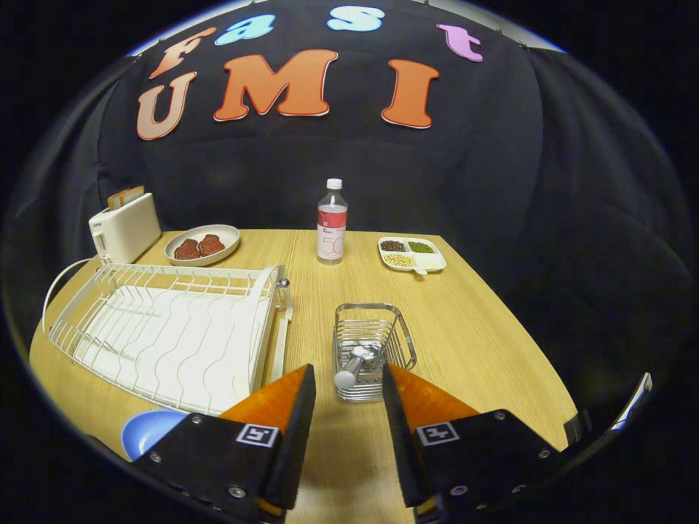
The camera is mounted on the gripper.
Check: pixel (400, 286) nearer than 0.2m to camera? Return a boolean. false
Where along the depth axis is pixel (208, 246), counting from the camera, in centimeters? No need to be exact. 50cm
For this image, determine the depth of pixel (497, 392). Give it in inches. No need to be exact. 9in
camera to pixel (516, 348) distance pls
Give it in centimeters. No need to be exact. 30cm
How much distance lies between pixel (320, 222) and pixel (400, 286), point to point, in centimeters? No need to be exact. 21cm
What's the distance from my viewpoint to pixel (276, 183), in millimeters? 637mm
